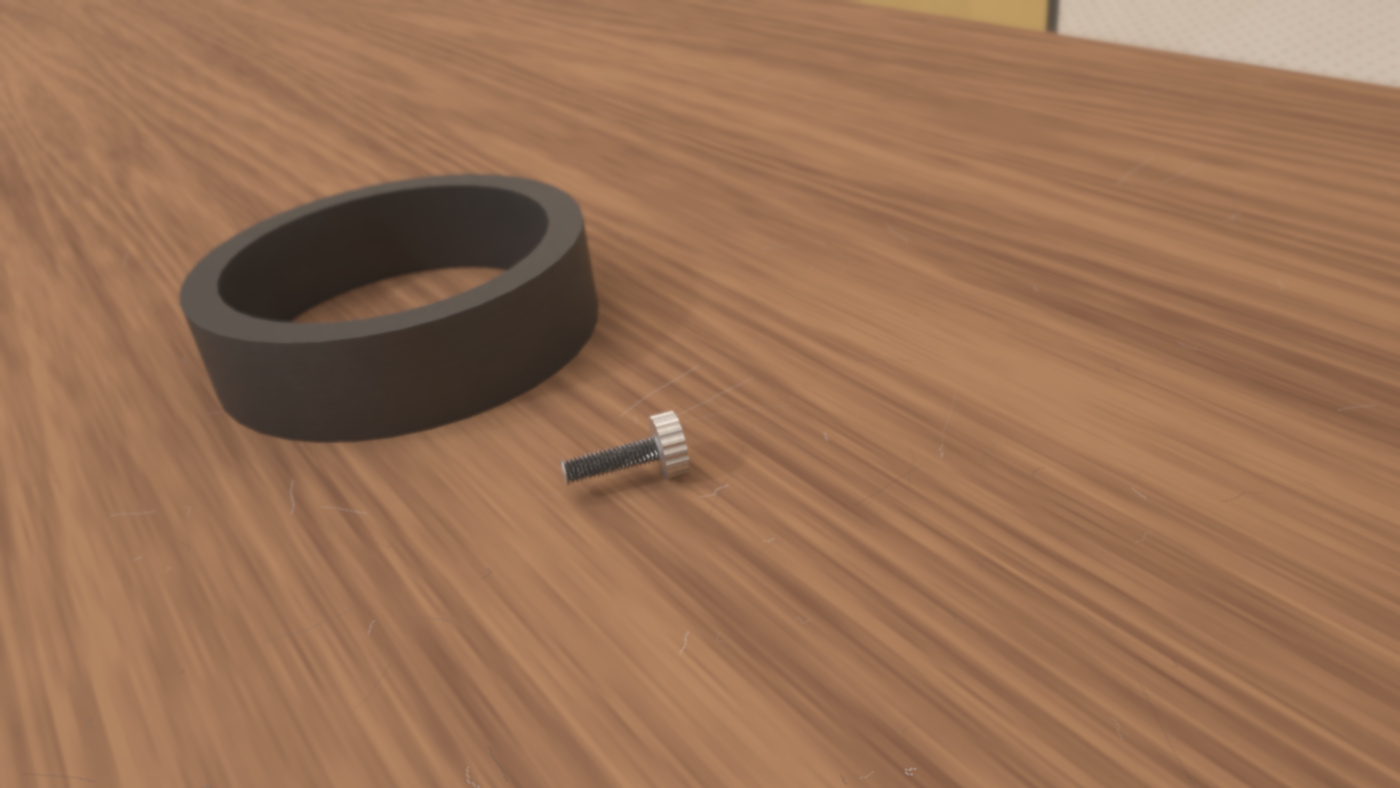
Operator: Which object, the spot at (x=424, y=243) or the bolt at pixel (x=636, y=453), has more distance to the camera?
Robot: The spot at (x=424, y=243), I'd say.
Operator: Work out how far the spot at (x=584, y=247) is from the camera's viewpoint. Measure in inches.
Robot: Roughly 9.7 inches from the viewpoint.
Operator: In this picture, how far from the camera is the spot at (x=403, y=205)? Measure in inches.
Robot: I'd estimate 11.2 inches.
Operator: dist the spot at (x=403, y=205) to the bolt at pixel (x=636, y=453)? Measure in inches.
Robot: I get 5.0 inches.
Operator: Which one is more in the foreground, the spot at (x=1140, y=653) or the spot at (x=574, y=526)?
Robot: Should be the spot at (x=1140, y=653).
Operator: Which one is closer to the lens, the spot at (x=430, y=169) or the spot at (x=314, y=413), in this image?
Robot: Should be the spot at (x=314, y=413).
Operator: Give an estimate of the distance between the spot at (x=430, y=169) and the spot at (x=314, y=413). Measure in inches.
Robot: About 6.7 inches.
